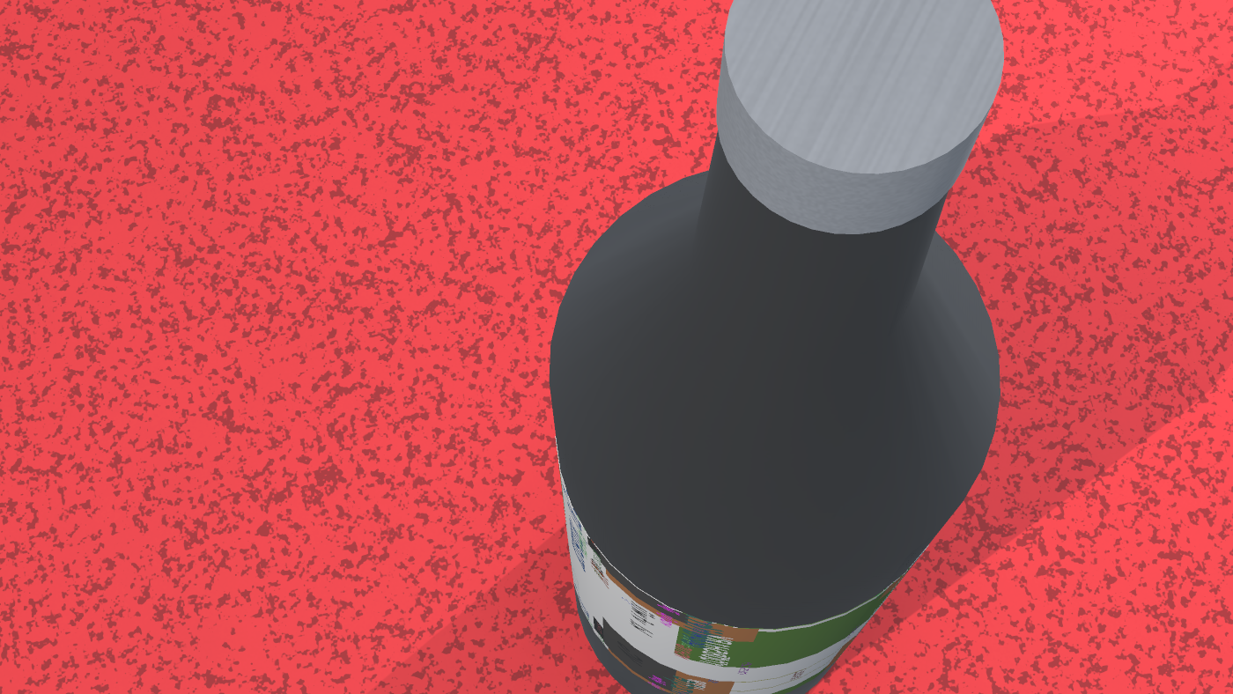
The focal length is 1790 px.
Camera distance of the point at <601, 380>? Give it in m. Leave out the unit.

0.281

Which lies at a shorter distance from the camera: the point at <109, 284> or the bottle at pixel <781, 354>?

bottle at pixel <781, 354>

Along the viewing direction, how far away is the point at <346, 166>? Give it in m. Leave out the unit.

0.516

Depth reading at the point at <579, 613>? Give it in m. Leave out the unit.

0.468

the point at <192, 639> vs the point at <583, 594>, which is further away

point at <192, 639>

